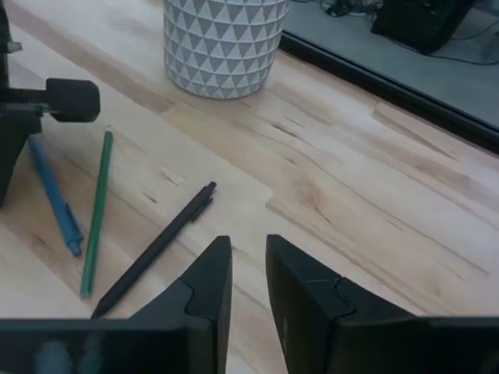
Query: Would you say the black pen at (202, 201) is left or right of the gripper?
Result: Hmm, left.
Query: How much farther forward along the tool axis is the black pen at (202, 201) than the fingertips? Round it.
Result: Estimated 17 centimeters.
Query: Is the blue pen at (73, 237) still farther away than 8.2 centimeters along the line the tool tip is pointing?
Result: yes
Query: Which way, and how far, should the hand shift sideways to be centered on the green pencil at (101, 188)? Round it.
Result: Best guess: 11 centimeters to the left.
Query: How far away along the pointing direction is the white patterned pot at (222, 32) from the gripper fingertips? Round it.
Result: About 26 centimeters, forward only.
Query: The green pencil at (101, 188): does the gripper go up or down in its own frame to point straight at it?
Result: The gripper should go down.
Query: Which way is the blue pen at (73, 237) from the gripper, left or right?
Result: Left, judging by the image.
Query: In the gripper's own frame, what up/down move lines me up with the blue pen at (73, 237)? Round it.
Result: The TCP, moving up or down in the tool frame to center on the blue pen at (73, 237), needs to go 7 centimeters down.
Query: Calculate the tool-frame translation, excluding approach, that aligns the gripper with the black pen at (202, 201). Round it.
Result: Move 2 centimeters to the left and 6 centimeters down.
